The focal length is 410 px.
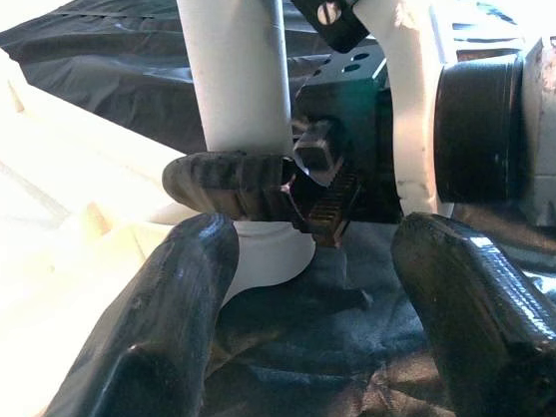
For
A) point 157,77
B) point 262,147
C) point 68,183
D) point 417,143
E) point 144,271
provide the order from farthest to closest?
point 157,77
point 68,183
point 262,147
point 417,143
point 144,271

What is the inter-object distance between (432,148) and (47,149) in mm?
236

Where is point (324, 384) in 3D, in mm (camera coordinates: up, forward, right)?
(-61, 141, 16)

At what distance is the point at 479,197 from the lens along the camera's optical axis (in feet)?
0.336

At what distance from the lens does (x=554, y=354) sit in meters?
0.055

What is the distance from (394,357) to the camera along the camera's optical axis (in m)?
0.142

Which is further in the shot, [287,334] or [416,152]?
[287,334]

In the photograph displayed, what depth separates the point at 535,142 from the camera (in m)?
0.088

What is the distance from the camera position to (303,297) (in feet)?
0.556

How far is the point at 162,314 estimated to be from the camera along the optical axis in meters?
0.064

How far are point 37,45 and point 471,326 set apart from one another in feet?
1.615

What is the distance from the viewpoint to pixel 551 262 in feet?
0.553

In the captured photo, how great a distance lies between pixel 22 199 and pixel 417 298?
22.0 centimetres

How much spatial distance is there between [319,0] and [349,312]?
0.114 meters

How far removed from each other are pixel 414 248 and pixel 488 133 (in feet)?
0.107

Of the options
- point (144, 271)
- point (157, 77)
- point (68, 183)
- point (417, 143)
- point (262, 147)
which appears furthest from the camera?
point (157, 77)

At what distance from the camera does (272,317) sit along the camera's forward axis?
16.4 centimetres

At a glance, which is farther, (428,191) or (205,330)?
(428,191)

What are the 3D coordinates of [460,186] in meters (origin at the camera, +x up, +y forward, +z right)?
(0.006, 0.101, 0.046)

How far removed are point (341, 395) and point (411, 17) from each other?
0.382 ft

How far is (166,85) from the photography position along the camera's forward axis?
306 mm

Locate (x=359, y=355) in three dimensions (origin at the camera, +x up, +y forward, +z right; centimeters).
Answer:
(-5.3, 14.6, 3.0)

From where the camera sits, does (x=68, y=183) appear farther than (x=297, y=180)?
Yes
